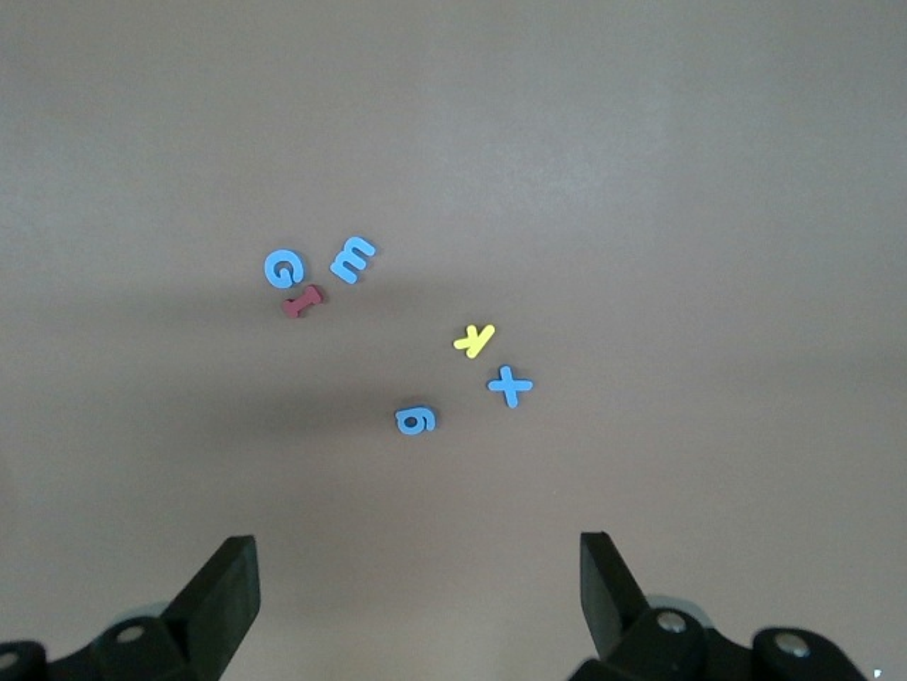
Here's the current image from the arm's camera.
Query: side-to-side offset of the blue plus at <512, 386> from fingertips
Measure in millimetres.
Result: right 62 mm
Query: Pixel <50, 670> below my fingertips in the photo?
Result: yes
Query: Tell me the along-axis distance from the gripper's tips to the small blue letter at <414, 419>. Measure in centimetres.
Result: 31.9 cm
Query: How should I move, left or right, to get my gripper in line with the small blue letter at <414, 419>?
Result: left
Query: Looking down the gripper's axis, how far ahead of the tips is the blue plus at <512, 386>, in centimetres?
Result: 31.0 cm
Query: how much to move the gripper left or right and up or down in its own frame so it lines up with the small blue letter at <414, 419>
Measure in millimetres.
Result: left 23 mm / down 45 mm
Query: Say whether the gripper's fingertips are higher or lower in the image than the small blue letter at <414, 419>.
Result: lower
